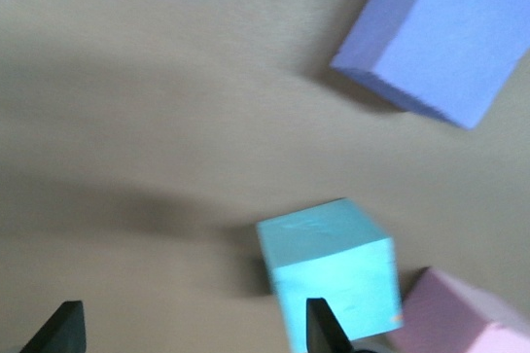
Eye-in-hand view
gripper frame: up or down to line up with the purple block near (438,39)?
up

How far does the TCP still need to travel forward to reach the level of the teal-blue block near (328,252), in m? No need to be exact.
roughly 0.03m

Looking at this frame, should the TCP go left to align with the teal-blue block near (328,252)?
nope

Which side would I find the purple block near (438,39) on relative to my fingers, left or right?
right

